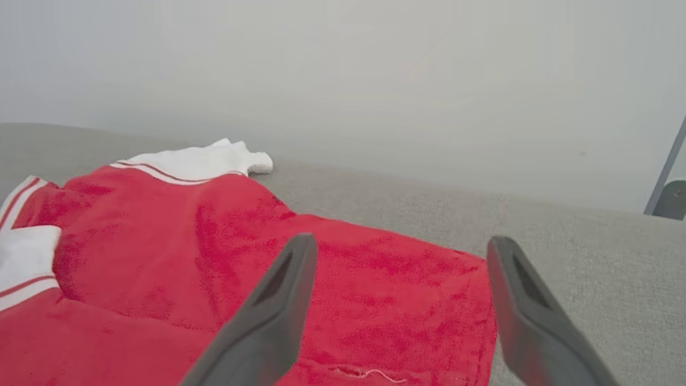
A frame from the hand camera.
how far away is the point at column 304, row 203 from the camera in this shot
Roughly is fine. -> ~41 centimeters
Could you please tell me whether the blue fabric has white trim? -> The fabric with white trim is actually red, not blue.
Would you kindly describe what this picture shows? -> A red garment with white, red-striped trim lies spread on a grey surface in front of a pale wall, with two dark gripper fingers reaching in from the bottom.
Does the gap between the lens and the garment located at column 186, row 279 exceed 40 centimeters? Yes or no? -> no
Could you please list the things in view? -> In view are a red and white garment, a grey surface, a pale wall, two dark gripper fingers and part of a dark object at the right edge.
